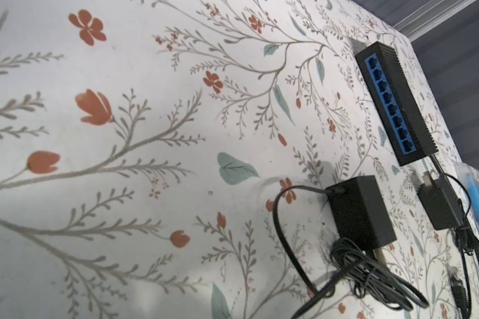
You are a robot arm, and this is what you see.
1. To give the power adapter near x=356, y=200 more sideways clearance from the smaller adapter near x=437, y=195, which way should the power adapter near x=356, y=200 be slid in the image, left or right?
left
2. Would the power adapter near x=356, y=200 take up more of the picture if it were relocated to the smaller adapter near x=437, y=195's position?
no
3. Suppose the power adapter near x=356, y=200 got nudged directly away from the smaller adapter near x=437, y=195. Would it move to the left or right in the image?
left
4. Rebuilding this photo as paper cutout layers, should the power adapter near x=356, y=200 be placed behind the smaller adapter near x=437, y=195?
no
